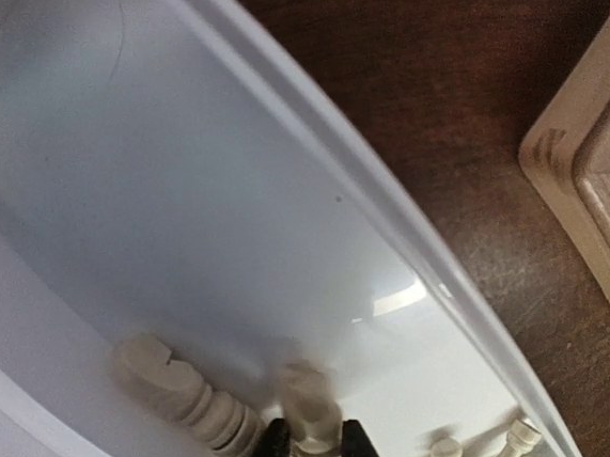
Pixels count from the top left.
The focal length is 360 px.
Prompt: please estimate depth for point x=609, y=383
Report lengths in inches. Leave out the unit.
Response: 4.6

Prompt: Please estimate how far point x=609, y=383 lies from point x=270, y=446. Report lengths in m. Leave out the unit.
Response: 0.161

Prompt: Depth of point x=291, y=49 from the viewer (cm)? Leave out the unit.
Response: 7.4

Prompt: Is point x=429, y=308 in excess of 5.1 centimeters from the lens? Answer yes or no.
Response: Yes.

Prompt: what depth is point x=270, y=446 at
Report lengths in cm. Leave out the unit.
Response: 7.4

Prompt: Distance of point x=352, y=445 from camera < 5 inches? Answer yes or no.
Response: Yes.

